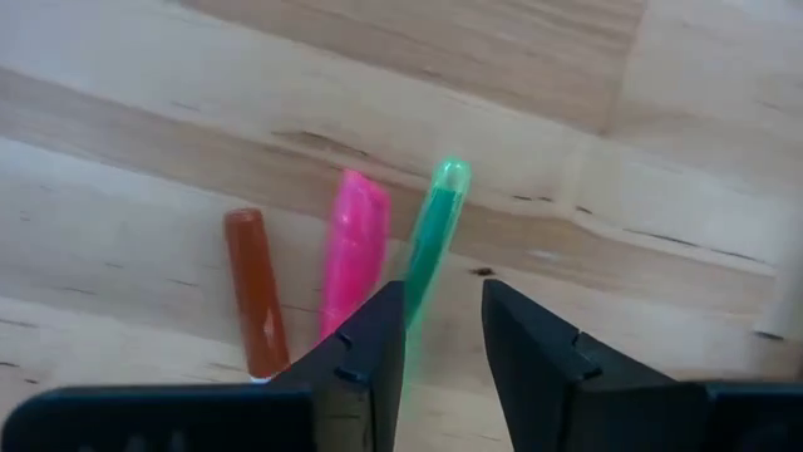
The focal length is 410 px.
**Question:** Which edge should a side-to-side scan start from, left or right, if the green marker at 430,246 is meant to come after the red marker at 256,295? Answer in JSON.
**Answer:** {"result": "left"}

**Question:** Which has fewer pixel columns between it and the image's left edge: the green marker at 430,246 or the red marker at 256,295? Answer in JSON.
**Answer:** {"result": "the red marker"}

